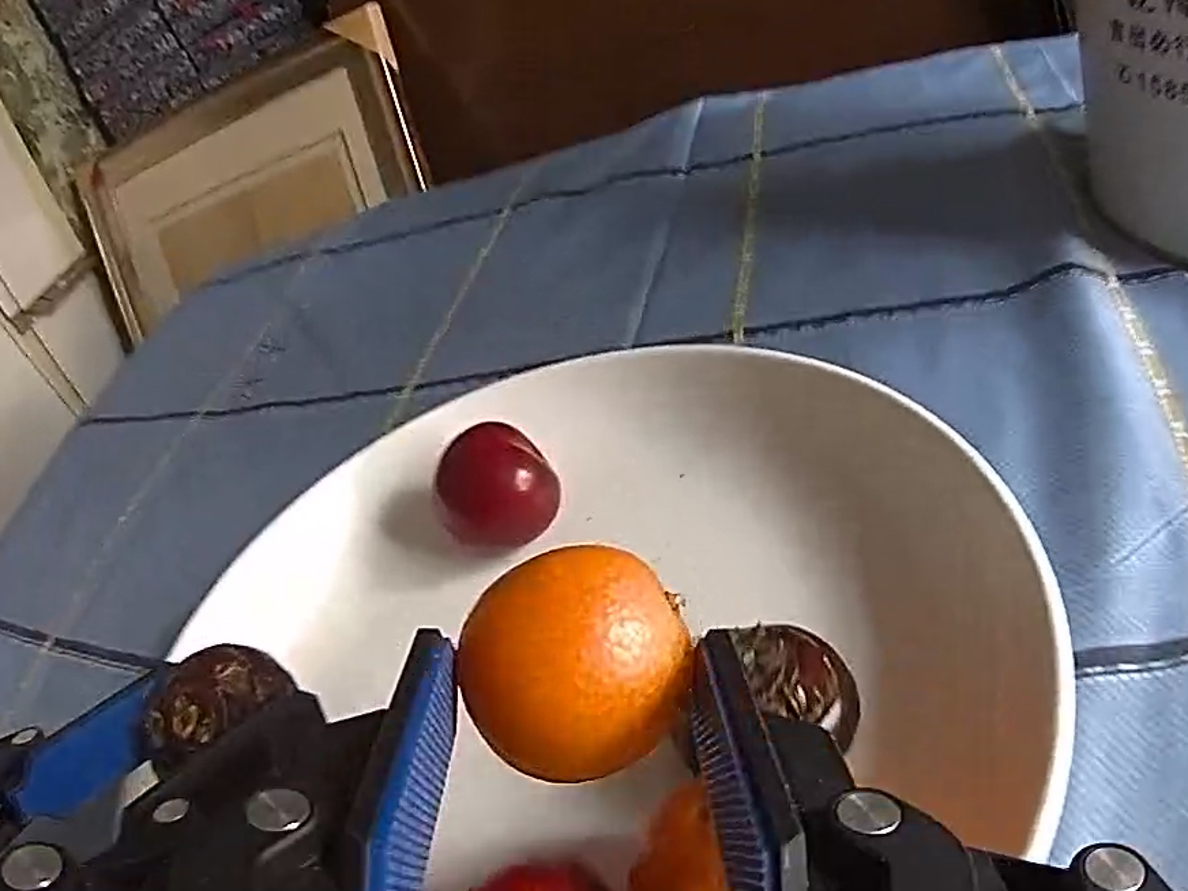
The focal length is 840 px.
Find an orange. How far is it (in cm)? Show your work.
Position in the image: (574, 654)
Endpoints: (471, 719), (676, 610)
Size in pixels = sqrt((676 - 471)**2 + (719 - 610)**2) = 232 px
Real size ~ 3.4 cm
Distance from the camera = focal length * real size / size in pixels = 840 * 3.4 / 232 = 12.3 cm
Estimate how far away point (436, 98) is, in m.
1.103
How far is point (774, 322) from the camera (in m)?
0.333
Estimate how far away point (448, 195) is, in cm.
56.7
